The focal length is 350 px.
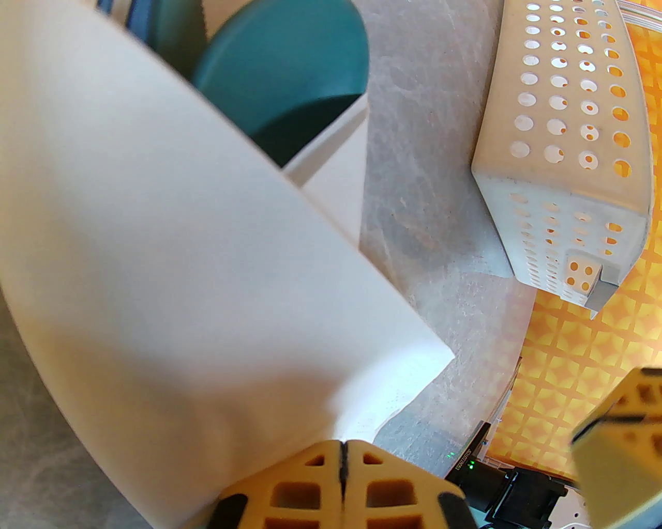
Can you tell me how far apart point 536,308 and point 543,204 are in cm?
52.1

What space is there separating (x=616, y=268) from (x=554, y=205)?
51 millimetres

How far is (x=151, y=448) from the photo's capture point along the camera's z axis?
0.045 meters

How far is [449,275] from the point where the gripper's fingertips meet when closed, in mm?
94

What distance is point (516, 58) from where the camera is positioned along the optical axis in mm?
129

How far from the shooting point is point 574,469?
7.0 cm

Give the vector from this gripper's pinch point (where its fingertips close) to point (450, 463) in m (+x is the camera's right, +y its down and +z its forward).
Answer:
(0.140, 0.166, 0.239)

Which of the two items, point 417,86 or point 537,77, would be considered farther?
point 537,77

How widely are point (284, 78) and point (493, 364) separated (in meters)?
0.339

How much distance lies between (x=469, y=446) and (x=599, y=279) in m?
0.336

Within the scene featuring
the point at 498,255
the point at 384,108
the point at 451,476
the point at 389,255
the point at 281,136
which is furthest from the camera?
the point at 451,476

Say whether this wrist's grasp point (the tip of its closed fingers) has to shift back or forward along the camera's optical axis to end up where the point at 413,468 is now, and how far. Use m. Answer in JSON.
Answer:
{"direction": "back", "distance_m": 0.021}

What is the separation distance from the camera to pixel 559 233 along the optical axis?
139mm

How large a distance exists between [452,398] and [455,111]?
0.185 metres

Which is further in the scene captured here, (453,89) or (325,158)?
(453,89)

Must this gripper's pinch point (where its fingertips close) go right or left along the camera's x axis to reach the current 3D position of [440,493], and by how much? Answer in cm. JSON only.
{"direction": "right", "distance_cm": 2.8}

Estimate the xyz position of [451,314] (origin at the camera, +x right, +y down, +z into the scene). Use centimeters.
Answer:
(5.9, 1.9, 16.5)

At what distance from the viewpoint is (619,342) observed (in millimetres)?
448

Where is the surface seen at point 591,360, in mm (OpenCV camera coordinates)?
(488, 158, 491)

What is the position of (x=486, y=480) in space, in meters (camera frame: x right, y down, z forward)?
(0.193, 0.254, 0.340)

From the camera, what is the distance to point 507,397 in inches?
22.76

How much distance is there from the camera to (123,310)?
0.039 metres

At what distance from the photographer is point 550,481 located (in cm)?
30.2

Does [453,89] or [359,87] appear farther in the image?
[453,89]

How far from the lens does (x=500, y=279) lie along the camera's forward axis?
0.233 m

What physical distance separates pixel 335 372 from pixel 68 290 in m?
0.060

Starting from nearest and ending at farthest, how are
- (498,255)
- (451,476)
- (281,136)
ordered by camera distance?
(281,136) → (498,255) → (451,476)
